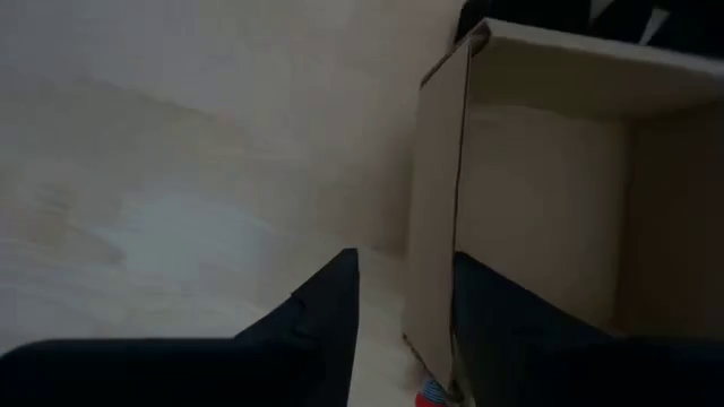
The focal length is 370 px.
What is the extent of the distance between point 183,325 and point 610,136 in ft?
0.759

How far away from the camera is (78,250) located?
7.07 inches

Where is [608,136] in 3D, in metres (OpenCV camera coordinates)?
(0.121, -0.034, 0.180)

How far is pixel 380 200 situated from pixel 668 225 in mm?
131

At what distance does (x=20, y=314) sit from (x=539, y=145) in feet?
0.872

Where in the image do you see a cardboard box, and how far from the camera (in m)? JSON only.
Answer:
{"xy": [543, 192], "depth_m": 0.178}

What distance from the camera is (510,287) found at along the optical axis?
0.077m

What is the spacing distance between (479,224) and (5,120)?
0.239 meters

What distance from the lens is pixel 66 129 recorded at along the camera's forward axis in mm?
181

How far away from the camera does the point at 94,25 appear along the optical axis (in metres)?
0.184

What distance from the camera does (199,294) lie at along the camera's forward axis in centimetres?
18.1

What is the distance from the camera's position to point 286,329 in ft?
0.203

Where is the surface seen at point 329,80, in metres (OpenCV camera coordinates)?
(-0.018, -0.064, 0.188)

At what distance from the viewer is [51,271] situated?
17.9cm

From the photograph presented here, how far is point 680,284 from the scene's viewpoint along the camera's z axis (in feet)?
0.512
